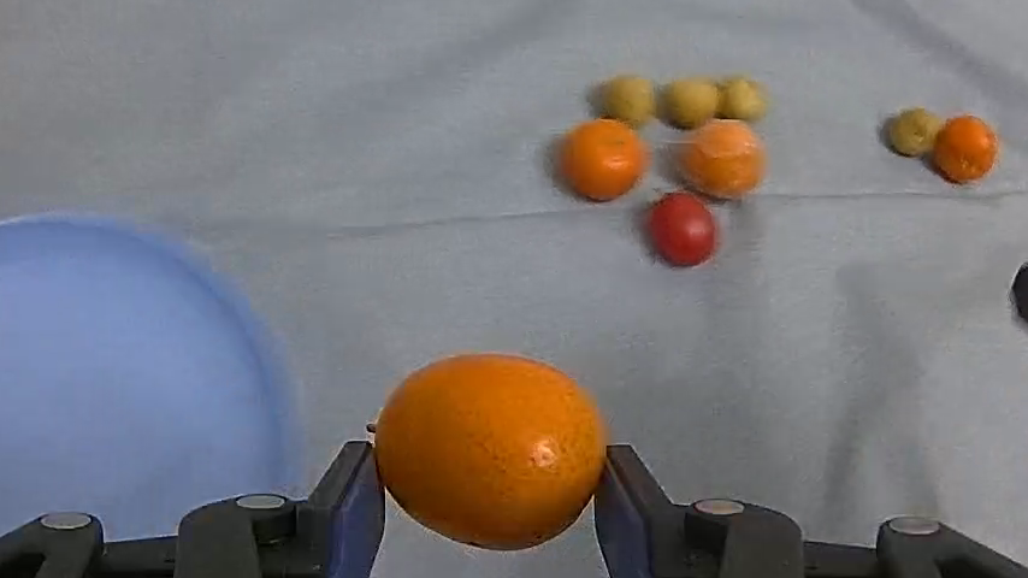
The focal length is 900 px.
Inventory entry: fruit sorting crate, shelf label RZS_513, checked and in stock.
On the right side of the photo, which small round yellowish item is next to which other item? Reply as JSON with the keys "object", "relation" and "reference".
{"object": "small yellowish round item", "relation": "next to", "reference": "orange round fruit"}
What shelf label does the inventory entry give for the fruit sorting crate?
The shelf label for the fruit sorting crate is RZS_513.
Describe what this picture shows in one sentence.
A gripper holds an orange fruit above a grey cloth, with a blue round dish to the left and several small round red, orange and yellowish items farther back.
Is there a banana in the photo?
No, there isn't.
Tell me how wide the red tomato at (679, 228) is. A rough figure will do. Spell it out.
thirty-four millimetres
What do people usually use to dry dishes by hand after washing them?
A tea towel.
